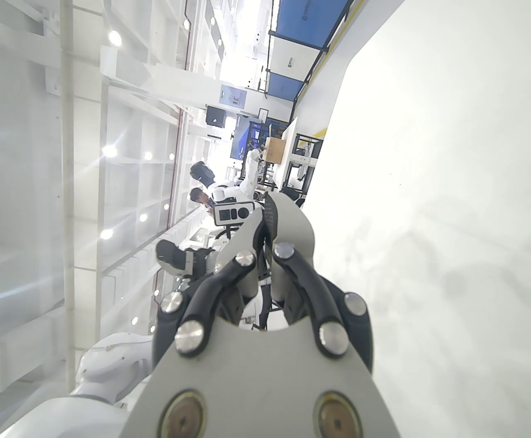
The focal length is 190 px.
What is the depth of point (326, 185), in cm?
48.8
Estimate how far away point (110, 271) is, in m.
3.610
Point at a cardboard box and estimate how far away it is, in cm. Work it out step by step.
Pixel: (274, 152)
Edge pixels: (271, 162), (276, 138)
Size in pixels = sqrt((276 - 271)^2 + (162 - 138)^2) = 25 px
True size ≈ 23.4 cm
Depth = focal length * true size / size in pixels = 190 * 23.4 / 25 = 177.8 cm
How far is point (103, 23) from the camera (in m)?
2.304
